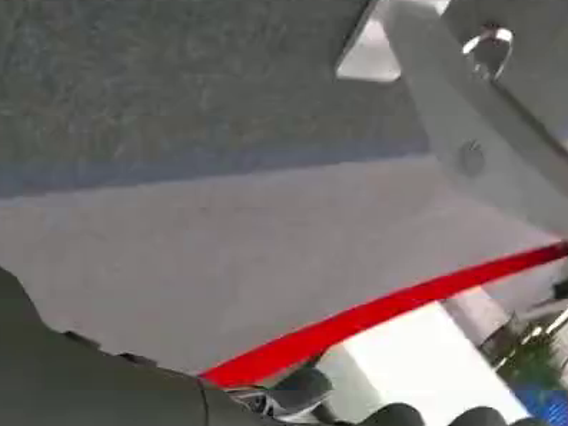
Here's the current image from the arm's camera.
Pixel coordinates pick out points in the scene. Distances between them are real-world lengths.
Measured point to point, pixel (457,402) and pixel (464,176) are 245 cm apart.
The straight-line distance between pixel (542,152) and pixel (348,298) is 239 cm.
Depth comparison of pixel (542,152) and pixel (457,402): the farther is pixel (457,402).
Pixel (464,176) appears at a camera distance of 159 cm.
The depth of pixel (348,298) is 376 cm.
